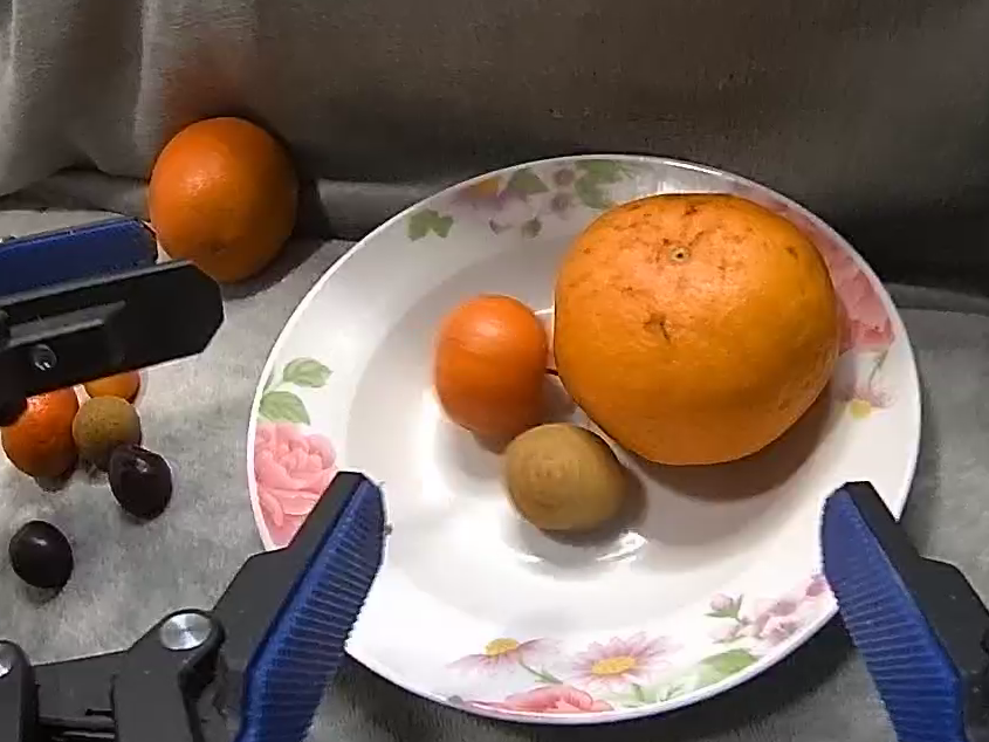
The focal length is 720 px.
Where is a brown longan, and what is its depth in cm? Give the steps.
Position in the image: (565, 478)
Edge pixels: (524, 433), (604, 531)
Span in the image = sqrt((604 - 524)^2 + (531 - 433)^2) = 127 px
Physical span: about 3.1 cm
Depth = focal length * physical span / span in the image = 720 * 3.1 / 127 = 17.6 cm
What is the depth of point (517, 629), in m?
0.152
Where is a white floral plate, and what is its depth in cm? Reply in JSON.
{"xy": [464, 592], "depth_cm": 16.3}
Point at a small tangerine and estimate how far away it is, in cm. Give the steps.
Position in the image: (493, 366)
Edge pixels: (490, 295), (490, 445)
Span in the image = 445 - 295 = 150 px
Physical span: about 4.2 cm
Depth = focal length * physical span / span in the image = 720 * 4.2 / 150 = 20.2 cm
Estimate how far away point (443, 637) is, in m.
0.146
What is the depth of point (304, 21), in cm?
21.1
